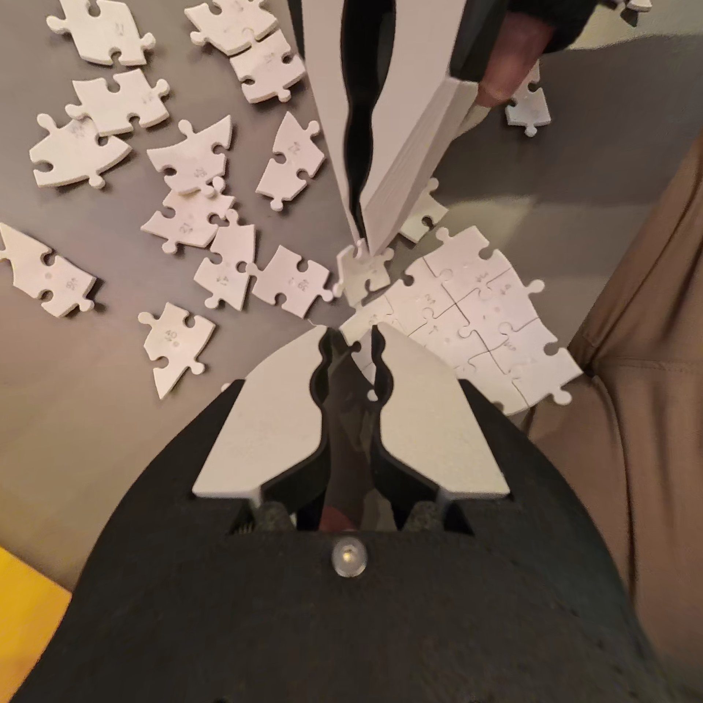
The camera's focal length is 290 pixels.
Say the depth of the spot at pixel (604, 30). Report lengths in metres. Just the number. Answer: 0.159
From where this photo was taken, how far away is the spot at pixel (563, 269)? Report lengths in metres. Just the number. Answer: 0.160
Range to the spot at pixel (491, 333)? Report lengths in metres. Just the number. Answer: 0.133
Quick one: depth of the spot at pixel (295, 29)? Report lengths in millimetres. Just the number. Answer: 96
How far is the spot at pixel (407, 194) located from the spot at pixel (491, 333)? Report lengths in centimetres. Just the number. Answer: 7.1
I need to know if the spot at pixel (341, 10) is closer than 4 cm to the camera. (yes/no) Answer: No
